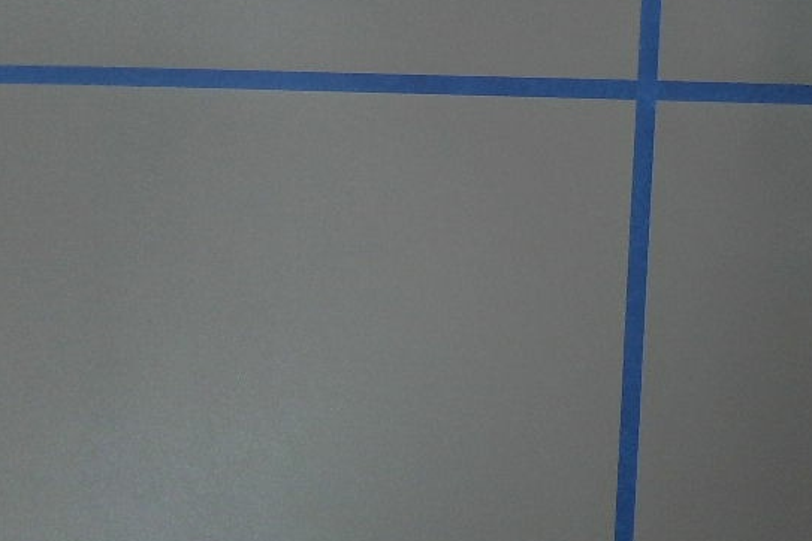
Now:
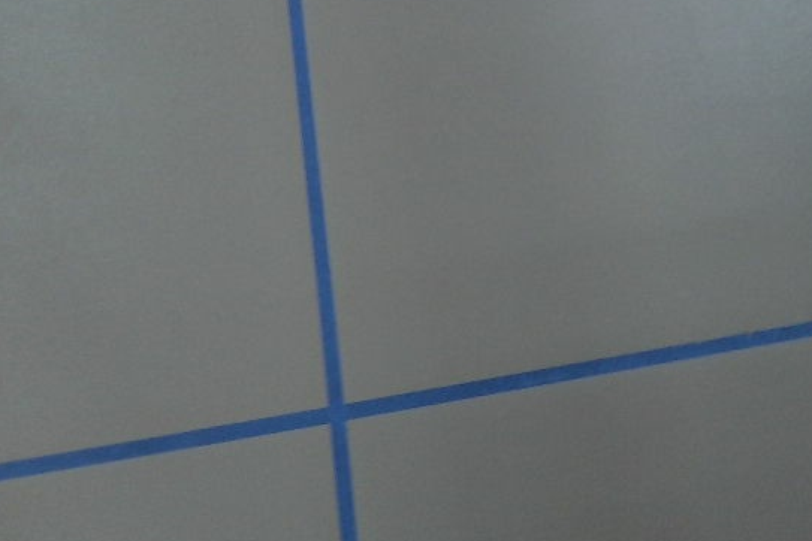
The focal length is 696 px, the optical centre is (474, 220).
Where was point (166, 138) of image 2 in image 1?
out of view
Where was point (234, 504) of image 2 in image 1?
[512, 166]
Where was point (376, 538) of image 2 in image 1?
[665, 238]
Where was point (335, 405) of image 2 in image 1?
[646, 81]
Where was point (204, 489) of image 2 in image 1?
[480, 143]
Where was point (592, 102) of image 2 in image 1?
out of view
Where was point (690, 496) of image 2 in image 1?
out of view
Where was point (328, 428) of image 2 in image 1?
[633, 103]
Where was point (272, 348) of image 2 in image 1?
out of view
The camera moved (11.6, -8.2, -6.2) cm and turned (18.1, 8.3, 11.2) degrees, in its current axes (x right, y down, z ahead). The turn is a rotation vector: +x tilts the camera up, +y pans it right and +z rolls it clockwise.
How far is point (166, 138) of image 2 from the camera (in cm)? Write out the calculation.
In image 1: out of view, so can't triangulate
Depth by eye ≈ 46.7 cm
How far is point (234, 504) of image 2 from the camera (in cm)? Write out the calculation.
In image 1: (512, 166)
Lens distortion: small
With the camera's turn undone = (512, 166) rotated by (-18.1, -8.3, -11.2) degrees = (421, 392)
Parallax in x = 421 − 234 = 187 px
Pixels from centre = 421 − 474 = -53 px
Depth = (focal length × move right − pixels from centre × move ahead) / parallax = (696 × 11.6 − (-53) × (-6.2)) / 187 = (8073.6 − 328.6) / 187 = 7745 / 187 = 41.4 cm
